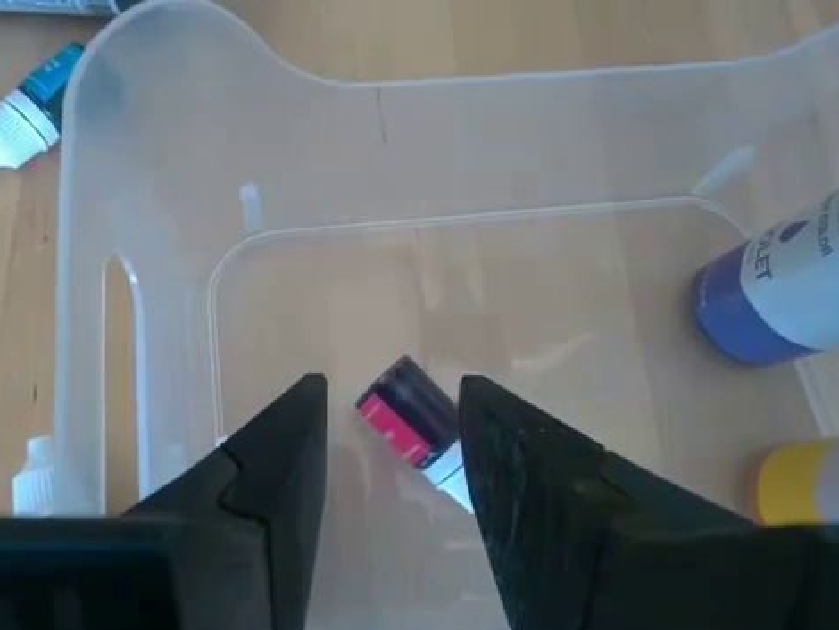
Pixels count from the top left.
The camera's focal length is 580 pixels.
1. Does the purple-labelled bottle appear on the left or right relative to the tool tip? Use a full sentence.
With respect to the fingers, the purple-labelled bottle is located on the right.
2. Give the two-axis move, ignoring depth, that centers the gripper on the white cap near x=15, y=134. In centimeters, please. Use a full sentence.
The planar move that aligns the end effector with the white cap near x=15, y=134 is 10.4 cm left and 4.8 cm up.
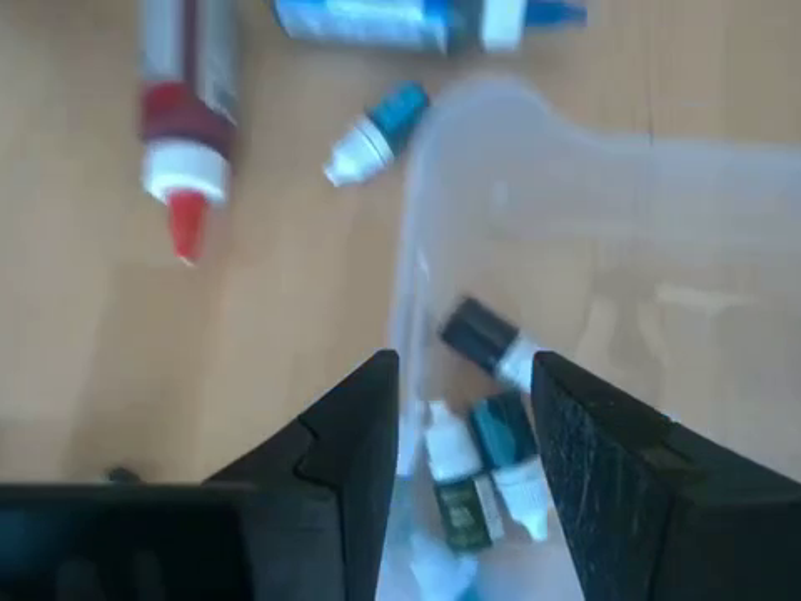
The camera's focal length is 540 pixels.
3. Does the small red bottle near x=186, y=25 appear on the left or right relative to the tool tip? Use a full sentence.
With respect to the fingers, the small red bottle is located on the left.
